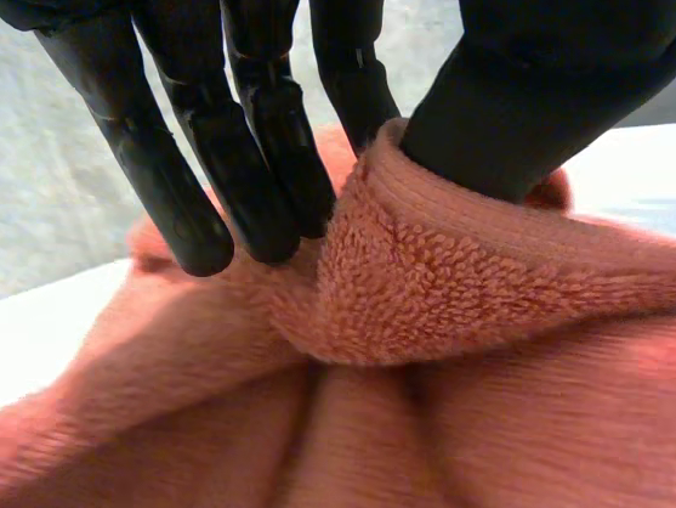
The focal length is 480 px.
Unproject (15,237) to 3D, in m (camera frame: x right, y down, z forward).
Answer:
(-0.389, -0.020, 0.562)

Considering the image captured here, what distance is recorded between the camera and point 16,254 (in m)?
0.56

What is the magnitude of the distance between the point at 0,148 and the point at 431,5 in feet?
2.25

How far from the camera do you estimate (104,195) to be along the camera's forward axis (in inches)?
23.85

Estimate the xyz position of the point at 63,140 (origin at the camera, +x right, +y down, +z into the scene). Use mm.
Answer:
(-335, -139, 575)

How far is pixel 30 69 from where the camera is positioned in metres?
0.55

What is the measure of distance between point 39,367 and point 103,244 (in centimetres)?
29.1

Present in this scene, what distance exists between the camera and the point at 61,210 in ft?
1.91

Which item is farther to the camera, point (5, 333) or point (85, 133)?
point (85, 133)

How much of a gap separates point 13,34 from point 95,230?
236mm

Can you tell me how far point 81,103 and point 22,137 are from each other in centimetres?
7.9

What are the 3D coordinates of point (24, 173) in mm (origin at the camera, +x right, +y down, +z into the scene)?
(-373, -96, 559)

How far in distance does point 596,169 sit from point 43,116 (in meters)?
0.61

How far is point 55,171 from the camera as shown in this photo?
1.885ft

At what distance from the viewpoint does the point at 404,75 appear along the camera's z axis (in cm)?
81.5

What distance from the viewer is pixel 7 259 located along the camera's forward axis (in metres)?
0.56

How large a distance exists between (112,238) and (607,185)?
56.2 cm

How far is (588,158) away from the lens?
490 mm

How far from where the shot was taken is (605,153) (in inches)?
19.34
